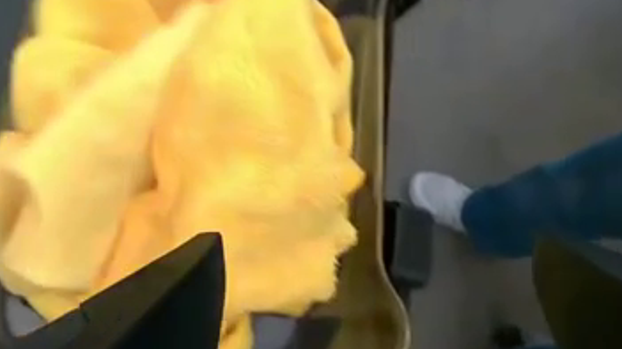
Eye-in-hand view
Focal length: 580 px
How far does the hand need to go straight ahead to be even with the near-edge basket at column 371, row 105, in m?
roughly 0.228 m
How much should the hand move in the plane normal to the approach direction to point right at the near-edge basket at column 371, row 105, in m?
right 0.017 m and down 0.027 m
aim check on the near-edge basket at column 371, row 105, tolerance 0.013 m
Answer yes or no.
no
